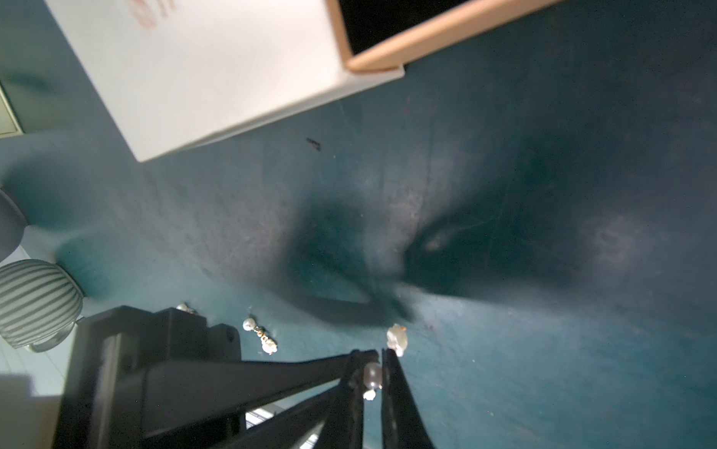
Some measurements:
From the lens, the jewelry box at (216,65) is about 6.5 cm away.
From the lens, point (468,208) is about 8.8 cm away.
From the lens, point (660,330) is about 7.8 cm away.
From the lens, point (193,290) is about 22.1 cm away.
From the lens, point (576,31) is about 5.9 cm away.
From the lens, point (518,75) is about 6.7 cm away.
